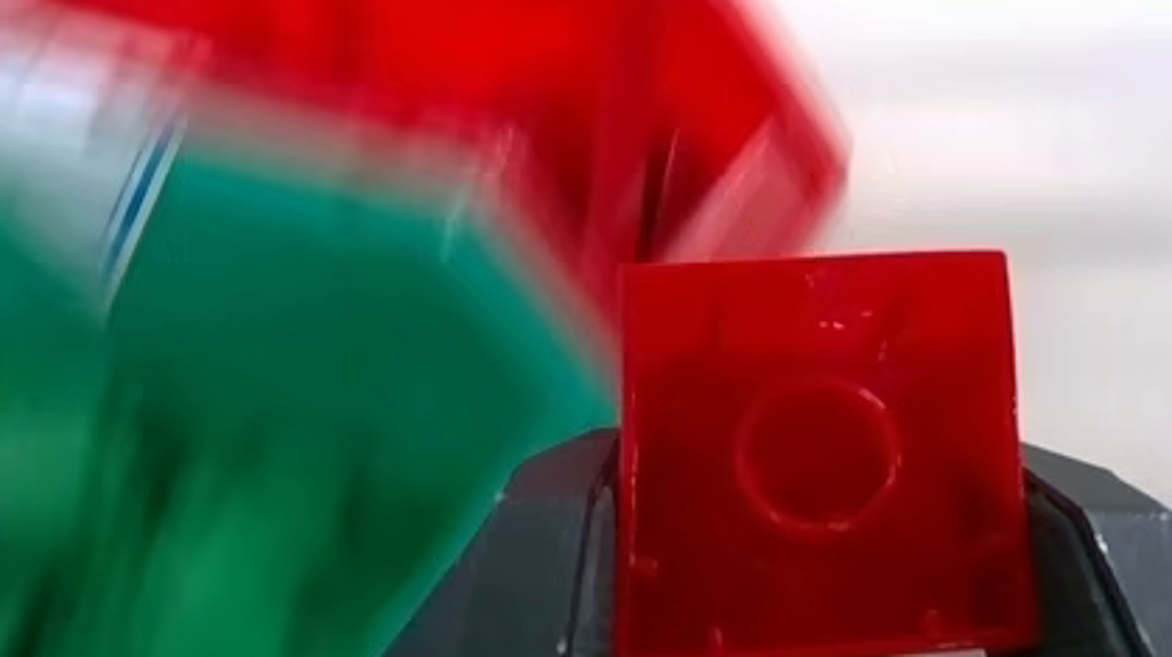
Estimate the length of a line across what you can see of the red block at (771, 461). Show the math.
True size ≈ 3.3 cm
Opposite edges: (623, 471), (1019, 445)
Apparent size = √((1019 - 623)² + (471 - 445)²) = 397 px
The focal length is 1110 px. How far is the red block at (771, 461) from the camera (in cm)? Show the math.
Depth = focal length · true size / apparent size = 1110 · 3.3 / 397 = 9.2 cm
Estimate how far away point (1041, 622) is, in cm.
8.5
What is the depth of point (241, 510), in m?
0.21
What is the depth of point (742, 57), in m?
0.29
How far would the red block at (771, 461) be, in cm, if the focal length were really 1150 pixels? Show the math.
Depth = focal length · true size / apparent size = 1150 · 3.3 / 397 = 9.6 cm
